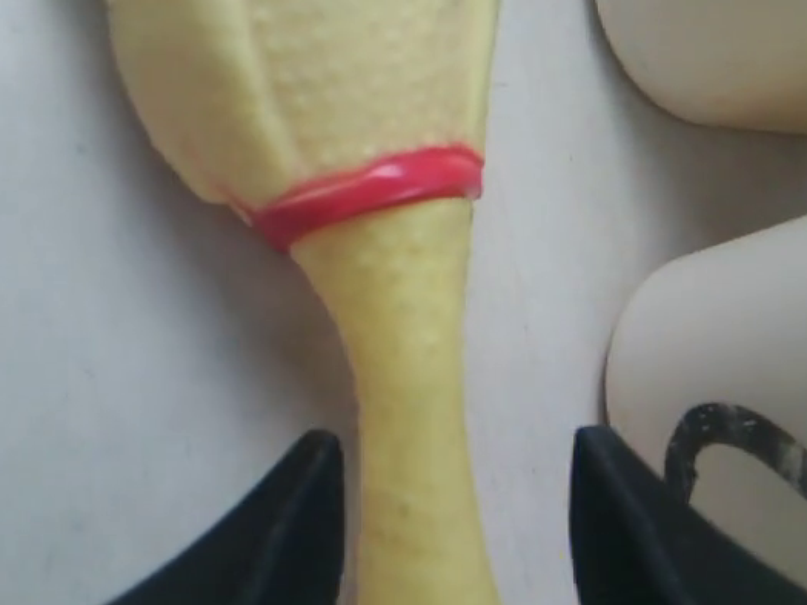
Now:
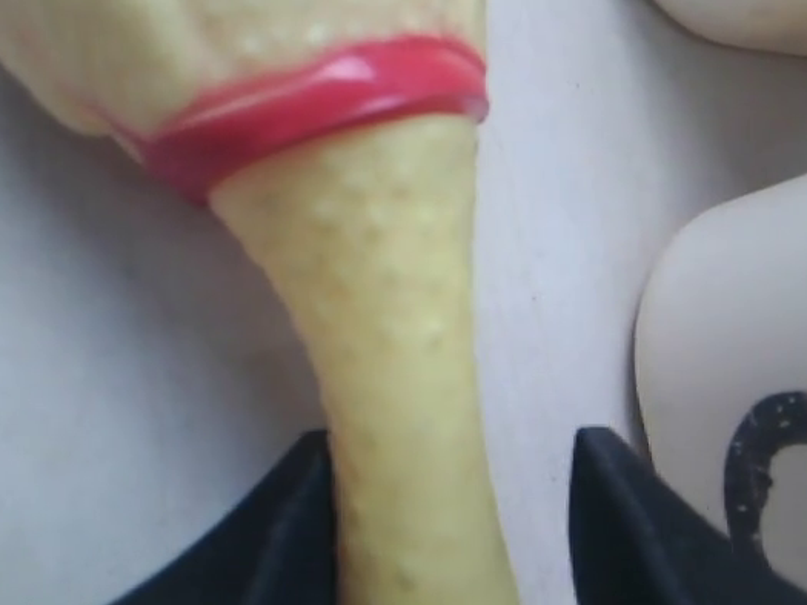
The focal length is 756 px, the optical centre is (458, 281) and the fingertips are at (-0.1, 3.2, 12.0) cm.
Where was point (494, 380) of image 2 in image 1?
[490, 389]
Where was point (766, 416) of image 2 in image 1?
[693, 422]
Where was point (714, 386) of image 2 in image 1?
[659, 398]
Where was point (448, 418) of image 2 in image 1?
[437, 403]
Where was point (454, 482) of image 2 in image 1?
[440, 448]
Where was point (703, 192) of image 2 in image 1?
[673, 245]
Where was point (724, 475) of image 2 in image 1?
[665, 469]
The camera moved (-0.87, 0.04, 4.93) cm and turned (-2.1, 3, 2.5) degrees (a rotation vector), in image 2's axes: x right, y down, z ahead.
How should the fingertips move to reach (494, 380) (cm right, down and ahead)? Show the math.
Same point in image 1: (490, 389)
Lens distortion: small
Corrected for the turn = (490, 389) rotated by (2.1, -3, -2.5) degrees = (454, 360)
Disparity in x = 454 - 494 = -40 px
Pixels from centre = 454 - 458 = -4 px
Depth = (focal length * move right - pixels from centre * move ahead) / disparity = (756 * (-0.87) - (-4) * 4.93) / (-40) = (-657.72 - (-19.72)) / (-40) = -638 / (-40) = 15.9 cm
Right of the camera = (x - centre x) * depth / focal length = (494 - 458) * 15.9 / 756 = 0.8 cm
Down from the camera = (y - centre y) * depth / focal length = (380 - 281) * 15.9 / 756 = 2.1 cm
From the fingertips = (right, down, depth) - fingertips = (0.8, 2.1, 15.9) - (-0.1, 3.2, 12.0) = (0.9, -1.1, 3.9) cm
Between the fingers? no
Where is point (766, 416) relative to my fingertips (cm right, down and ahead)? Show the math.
Same point in image 1: (693, 422)
Lens distortion: small
Corrected for the turn = (693, 422) rotated by (2.1, -3, -2.5) degrees = (654, 382)
Disparity in x = 654 - 766 = -112 px
Pixels from centre = 654 - 458 = 196 px
Depth = (focal length * move right - pixels from centre * move ahead) / disparity = (756 * (-0.87) - 196 * 4.93) / (-112) = (-657.72 - 966.28) / (-112) = -1624 / (-112) = 14.5 cm
Right of the camera = (x - centre x) * depth / focal length = (766 - 458) * 14.5 / 756 = 5.9 cm
Down from the camera = (y - centre y) * depth / focal length = (416 - 281) * 14.5 / 756 = 2.6 cm
From the fingertips = (right, down, depth) - fingertips = (5.9, 2.6, 14.5) - (-0.1, 3.2, 12.0) = (6.0, -0.6, 2.5) cm
Between the fingers? no
